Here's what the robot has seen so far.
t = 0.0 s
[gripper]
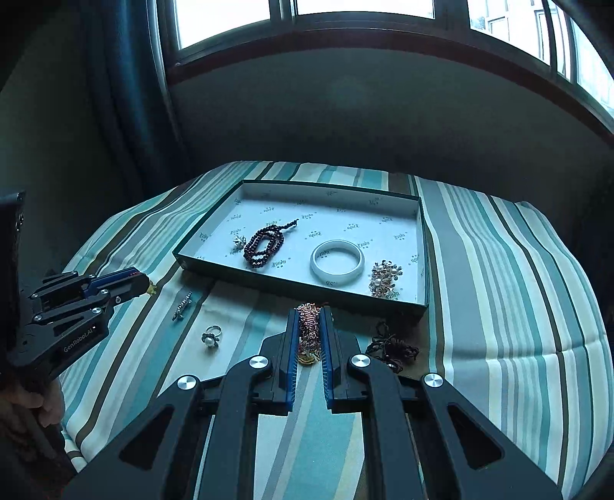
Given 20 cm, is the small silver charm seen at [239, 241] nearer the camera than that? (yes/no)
No
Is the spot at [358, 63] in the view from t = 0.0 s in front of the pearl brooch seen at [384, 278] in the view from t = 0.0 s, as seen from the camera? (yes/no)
No
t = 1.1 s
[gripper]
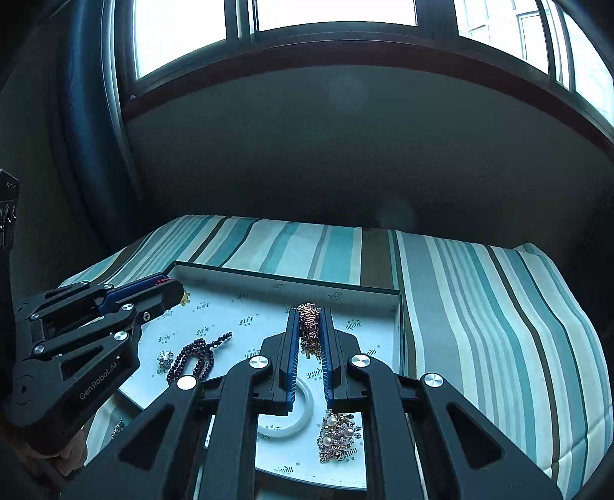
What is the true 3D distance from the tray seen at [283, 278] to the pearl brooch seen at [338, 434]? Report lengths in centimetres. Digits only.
18.6
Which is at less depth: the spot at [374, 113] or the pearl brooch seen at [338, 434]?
pearl brooch seen at [338, 434]
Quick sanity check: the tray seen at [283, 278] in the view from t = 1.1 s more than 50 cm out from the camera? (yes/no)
No
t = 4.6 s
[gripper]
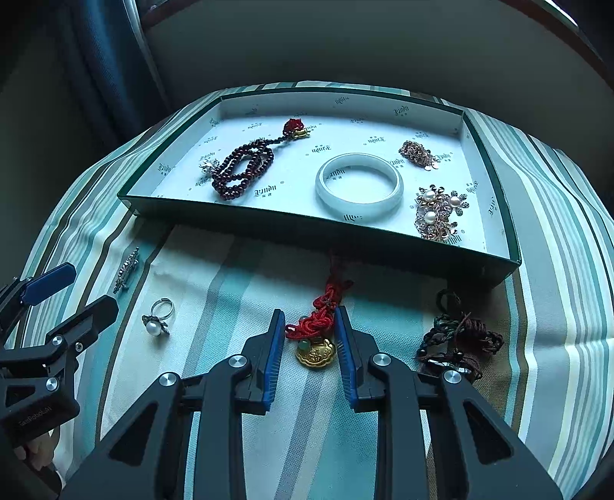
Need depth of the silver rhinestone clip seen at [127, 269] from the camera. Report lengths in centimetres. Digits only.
15.3
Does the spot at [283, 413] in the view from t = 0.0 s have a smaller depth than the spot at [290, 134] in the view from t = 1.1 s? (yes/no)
Yes
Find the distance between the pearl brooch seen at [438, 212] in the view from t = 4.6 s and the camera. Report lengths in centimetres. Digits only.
14.4
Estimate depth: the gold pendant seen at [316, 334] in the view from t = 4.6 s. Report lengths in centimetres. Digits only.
11.8
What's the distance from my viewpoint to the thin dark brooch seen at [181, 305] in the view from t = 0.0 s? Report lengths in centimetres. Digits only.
25.7
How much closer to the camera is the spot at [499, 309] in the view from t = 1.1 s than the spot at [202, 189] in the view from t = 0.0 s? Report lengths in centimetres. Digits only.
27.1
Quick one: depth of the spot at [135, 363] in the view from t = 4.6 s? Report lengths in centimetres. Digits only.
12.0
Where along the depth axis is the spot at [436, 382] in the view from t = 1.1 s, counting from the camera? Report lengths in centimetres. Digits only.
6.3
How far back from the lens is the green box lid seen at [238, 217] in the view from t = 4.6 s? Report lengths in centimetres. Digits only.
14.1
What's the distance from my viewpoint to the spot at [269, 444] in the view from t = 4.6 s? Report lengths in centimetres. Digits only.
9.4
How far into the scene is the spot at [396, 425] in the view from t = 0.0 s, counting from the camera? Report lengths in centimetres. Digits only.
4.7
